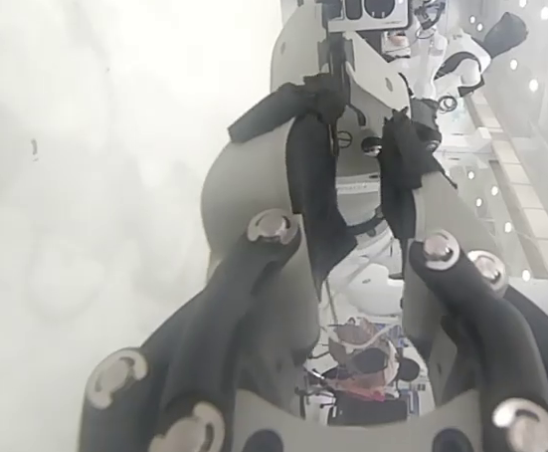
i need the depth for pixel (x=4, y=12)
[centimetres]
23.6 centimetres or so.
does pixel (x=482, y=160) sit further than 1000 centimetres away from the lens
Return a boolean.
false
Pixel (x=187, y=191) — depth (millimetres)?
Approximately 441 millimetres.
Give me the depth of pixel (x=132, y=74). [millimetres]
339 millimetres, roughly.
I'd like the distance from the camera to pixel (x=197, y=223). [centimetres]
Around 46.8 centimetres.
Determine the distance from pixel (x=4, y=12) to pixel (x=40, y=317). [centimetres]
I get 16.3 centimetres.
